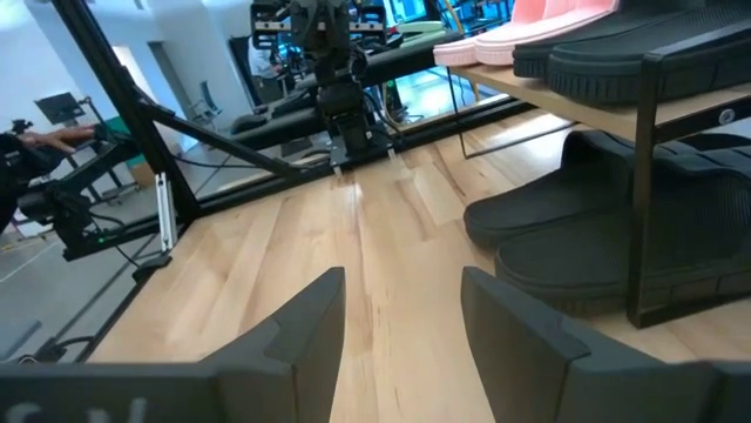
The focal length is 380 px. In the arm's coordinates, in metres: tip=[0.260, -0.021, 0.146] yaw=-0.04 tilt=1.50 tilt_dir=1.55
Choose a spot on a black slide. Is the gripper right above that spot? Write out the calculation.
Black slide: pixel (593, 66)
Going straight down, the gripper lands: below the image
Gap right in the image ≈ 0.118 m
Gap up in the image ≈ 0.125 m
Image right, in the arm's axes = (cos(yaw), sin(yaw)) = (cos(-0.04), sin(-0.04)) = (0.999, -0.040)
Image up, in the arm's axes = (-sin(yaw), cos(yaw)) = (0.040, 0.999)
Move = gap right × image right + gap up × image up = 0.118 × (0.999, -0.040) + 0.125 × (0.040, 0.999) = (0.123, 0.120) m
New position = tip + move = (0.260, -0.021) + (0.123, 0.120) = (0.383, 0.099) m
Length of the move = √(0.123² + 0.120²) = 0.172 m
Lined up (within 0.02 m)? 0.172 ≥ 0.02, so no
